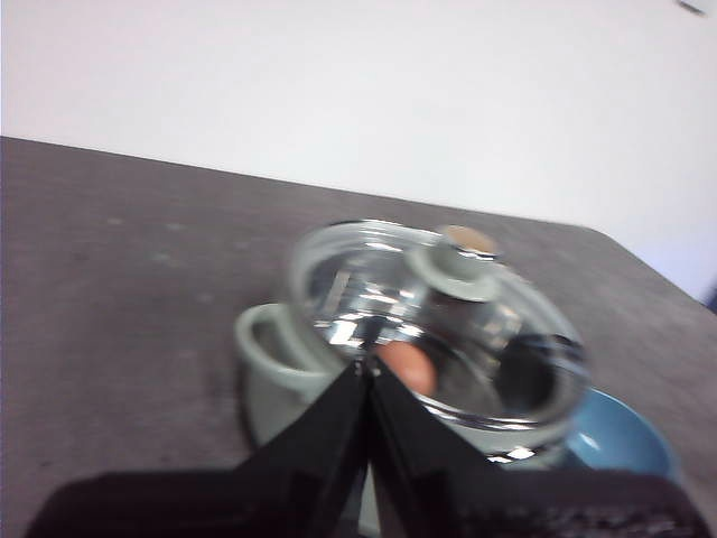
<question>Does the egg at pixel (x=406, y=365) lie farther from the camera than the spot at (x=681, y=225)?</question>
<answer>no</answer>
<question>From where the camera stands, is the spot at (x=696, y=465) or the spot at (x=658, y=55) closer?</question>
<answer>the spot at (x=696, y=465)</answer>
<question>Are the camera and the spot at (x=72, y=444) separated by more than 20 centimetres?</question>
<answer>yes</answer>
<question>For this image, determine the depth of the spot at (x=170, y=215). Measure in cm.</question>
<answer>roughly 63.8 centimetres</answer>
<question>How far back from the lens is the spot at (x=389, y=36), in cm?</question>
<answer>roughly 78.1 centimetres</answer>
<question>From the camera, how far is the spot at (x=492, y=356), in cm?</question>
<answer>roughly 46.3 centimetres</answer>
